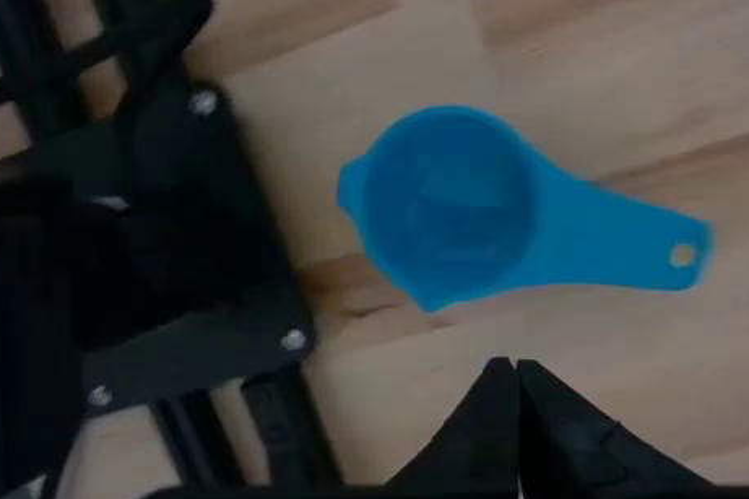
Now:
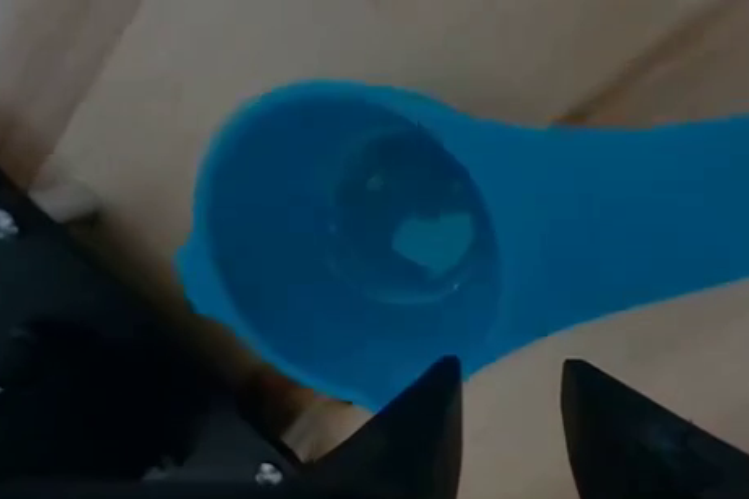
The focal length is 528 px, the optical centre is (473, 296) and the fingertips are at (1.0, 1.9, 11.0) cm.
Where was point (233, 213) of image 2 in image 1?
[389, 160]
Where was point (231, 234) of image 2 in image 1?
[383, 171]
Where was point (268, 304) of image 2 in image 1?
[386, 218]
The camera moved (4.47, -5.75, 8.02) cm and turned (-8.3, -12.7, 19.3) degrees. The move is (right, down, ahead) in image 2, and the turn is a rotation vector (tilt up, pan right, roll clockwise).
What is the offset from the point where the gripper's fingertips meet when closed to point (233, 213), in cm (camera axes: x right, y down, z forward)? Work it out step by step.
In image 1: (389, 160)
Lens distortion: small
Corrected for the turn = (389, 160) rotated by (8.3, 12.7, -19.3) degrees = (449, 97)
Parallax in x = 449 - 233 = 216 px
Pixels from centre = 449 - 473 = -24 px
Depth = (focal length · move right - pixels from centre · move ahead) / parallax = (528 · 4.47 - (-24) · 8.02) / 216 = (2360.16 - (-192.48)) / 216 = 2552.64 / 216 = 11.8 cm
Right of the camera = (x - centre x) · depth / focal length = (233 - 473) · 11.8 / 528 = -5.4 cm
Down from the camera = (y - centre y) · depth / focal length = (213 - 296) · 11.8 / 528 = -1.9 cm
From the fingertips = (right, down, depth) - fingertips = (-5.4, -1.9, 11.8) - (1.0, 1.9, 11.0) = (-6.4, -3.8, 0.8) cm
If I closed now, would that point be between the fingertips? no
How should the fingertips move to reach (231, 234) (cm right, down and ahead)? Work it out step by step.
In image 1: (383, 171)
Lens distortion: small
Corrected for the turn = (383, 171) rotated by (8.3, 12.7, -19.3) degrees = (448, 110)
Parallax in x = 448 - 231 = 217 px
Pixels from centre = 448 - 473 = -25 px
Depth = (focal length · move right - pixels from centre · move ahead) / parallax = (528 · 4.47 - (-25) · 8.02) / 217 = (2360.16 - (-200.5)) / 217 = 2560.66 / 217 = 11.8 cm
Right of the camera = (x - centre x) · depth / focal length = (231 - 473) · 11.8 / 528 = -5.4 cm
Down from the camera = (y - centre y) · depth / focal length = (234 - 296) · 11.8 / 528 = -1.4 cm
From the fingertips = (right, down, depth) - fingertips = (-5.4, -1.4, 11.8) - (1.0, 1.9, 11.0) = (-6.4, -3.3, 0.8) cm
If I closed now, would that point be between the fingertips? no
